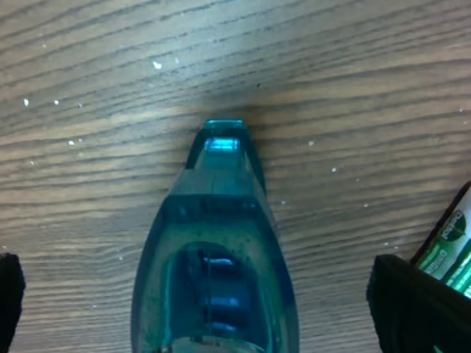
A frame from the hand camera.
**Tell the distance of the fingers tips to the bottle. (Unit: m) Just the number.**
0.015

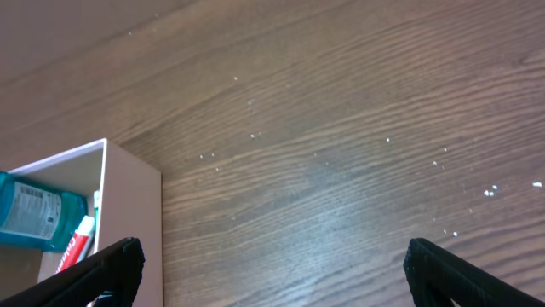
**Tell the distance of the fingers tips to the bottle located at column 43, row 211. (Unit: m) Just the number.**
0.359

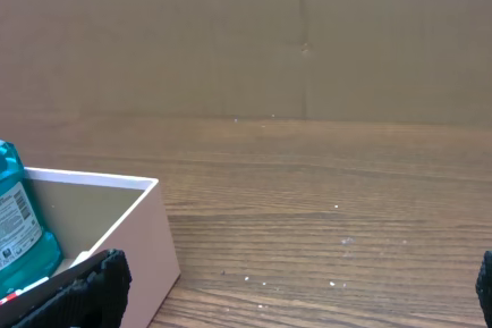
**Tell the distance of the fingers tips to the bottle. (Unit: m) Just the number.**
0.313

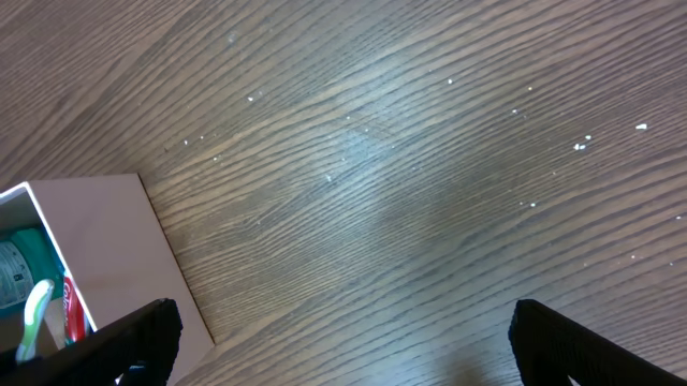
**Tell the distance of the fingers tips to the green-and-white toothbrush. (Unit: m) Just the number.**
0.239

